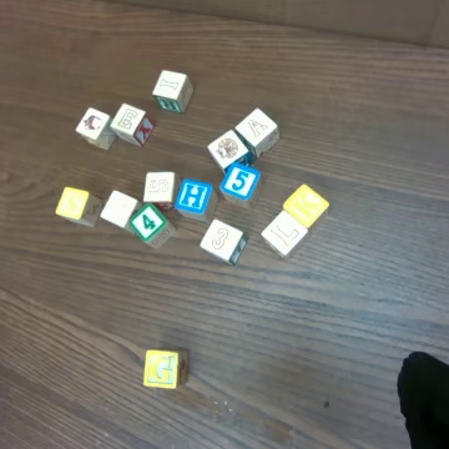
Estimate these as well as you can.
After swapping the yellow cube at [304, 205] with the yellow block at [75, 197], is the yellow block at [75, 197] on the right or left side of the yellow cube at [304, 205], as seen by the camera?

Right.

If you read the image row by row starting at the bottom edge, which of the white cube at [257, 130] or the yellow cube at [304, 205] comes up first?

The yellow cube.

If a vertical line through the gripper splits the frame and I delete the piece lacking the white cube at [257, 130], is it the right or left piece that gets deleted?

Left.

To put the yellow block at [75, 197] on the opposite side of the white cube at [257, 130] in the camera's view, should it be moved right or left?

Right.

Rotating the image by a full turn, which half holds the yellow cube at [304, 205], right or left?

Right.

